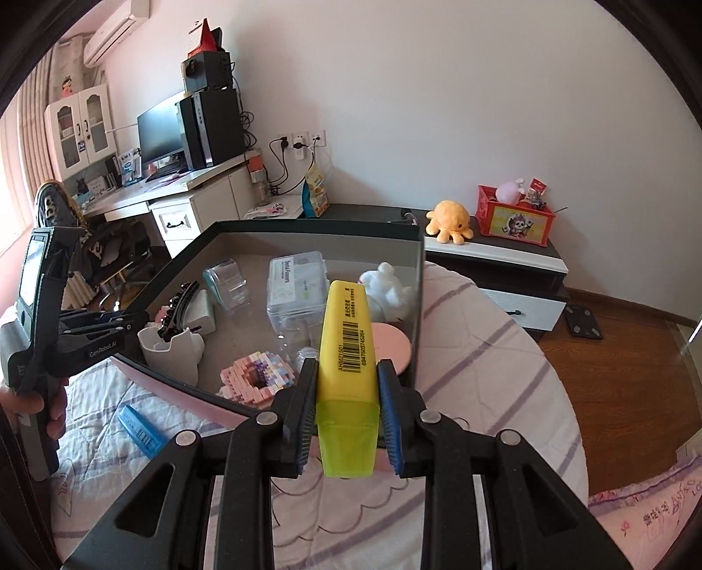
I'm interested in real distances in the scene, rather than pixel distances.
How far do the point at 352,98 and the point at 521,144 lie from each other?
79.3 cm

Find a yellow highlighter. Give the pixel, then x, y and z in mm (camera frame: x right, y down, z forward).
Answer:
[346, 333], at (0, 15, 124)

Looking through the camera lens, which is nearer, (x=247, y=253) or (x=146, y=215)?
(x=247, y=253)

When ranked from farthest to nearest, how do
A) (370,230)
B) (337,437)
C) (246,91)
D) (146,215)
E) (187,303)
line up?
(146,215), (246,91), (370,230), (187,303), (337,437)

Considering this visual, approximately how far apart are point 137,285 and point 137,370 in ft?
6.613

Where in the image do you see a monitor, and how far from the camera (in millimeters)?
[160,127], 1051 millimeters

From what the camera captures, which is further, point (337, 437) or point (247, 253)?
point (247, 253)

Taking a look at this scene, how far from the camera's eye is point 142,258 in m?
1.406

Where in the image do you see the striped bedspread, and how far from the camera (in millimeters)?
[482,394], 186 millimeters

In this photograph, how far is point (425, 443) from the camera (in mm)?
67

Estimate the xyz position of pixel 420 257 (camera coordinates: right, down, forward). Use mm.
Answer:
(72, -42, 254)

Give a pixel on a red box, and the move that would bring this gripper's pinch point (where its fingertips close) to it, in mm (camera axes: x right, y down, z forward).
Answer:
(518,215), offset (708, -386, 780)

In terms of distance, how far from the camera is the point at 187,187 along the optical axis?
0.848 meters

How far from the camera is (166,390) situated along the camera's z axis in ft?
0.561

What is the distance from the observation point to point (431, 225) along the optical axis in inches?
39.78

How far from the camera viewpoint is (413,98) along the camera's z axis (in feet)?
2.977

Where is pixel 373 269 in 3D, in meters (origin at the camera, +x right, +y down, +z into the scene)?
(0.032, -0.037, 0.319)

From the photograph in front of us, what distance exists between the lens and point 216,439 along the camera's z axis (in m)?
0.068

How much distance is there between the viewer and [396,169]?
1148mm

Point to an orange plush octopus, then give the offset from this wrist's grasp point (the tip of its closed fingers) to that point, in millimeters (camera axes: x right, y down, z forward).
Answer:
(449, 219), offset (392, -346, 814)

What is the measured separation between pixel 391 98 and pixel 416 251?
104.5 cm

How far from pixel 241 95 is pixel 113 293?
153.5 centimetres
